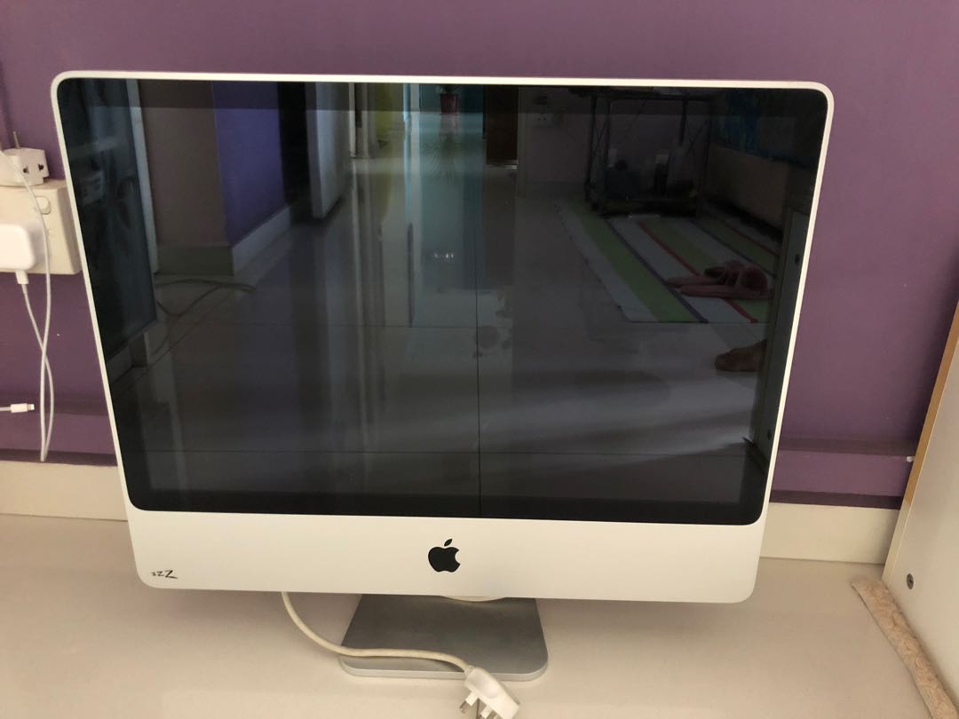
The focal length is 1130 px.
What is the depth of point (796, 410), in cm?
116.0
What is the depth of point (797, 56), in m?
1.038
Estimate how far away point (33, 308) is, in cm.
118.2
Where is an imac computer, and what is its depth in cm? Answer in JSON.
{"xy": [443, 325], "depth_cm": 91.3}
